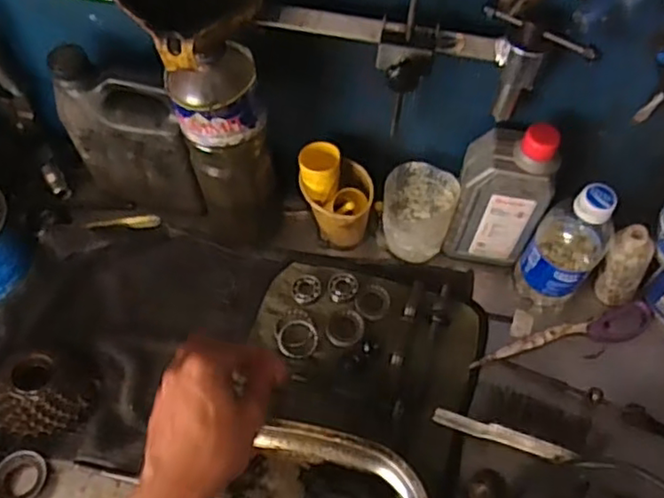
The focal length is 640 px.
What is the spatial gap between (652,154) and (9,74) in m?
0.62

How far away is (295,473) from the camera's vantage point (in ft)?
1.84

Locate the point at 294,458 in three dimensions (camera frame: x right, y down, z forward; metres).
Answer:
(-0.033, 0.184, 0.565)

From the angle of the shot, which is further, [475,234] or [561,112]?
[475,234]

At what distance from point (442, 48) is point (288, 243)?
0.28 meters

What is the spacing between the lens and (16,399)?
0.57 metres

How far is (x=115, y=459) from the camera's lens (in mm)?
565

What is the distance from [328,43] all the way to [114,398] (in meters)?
0.38

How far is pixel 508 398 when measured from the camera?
0.59 meters

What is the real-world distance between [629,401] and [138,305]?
0.50 meters

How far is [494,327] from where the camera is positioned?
657mm

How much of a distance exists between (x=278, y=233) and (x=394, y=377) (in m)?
0.21

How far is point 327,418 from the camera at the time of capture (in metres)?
0.59

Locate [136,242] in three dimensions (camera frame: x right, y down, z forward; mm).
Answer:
(-211, -7, 693)

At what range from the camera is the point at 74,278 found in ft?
2.20

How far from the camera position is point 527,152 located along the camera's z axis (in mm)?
557

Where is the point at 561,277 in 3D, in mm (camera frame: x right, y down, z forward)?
(218, 27, 609)

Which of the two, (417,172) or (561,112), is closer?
(561,112)

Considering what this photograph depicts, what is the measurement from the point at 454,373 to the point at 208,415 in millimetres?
279

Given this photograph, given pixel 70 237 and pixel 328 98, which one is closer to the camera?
pixel 328 98

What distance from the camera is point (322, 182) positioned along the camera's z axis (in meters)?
0.62
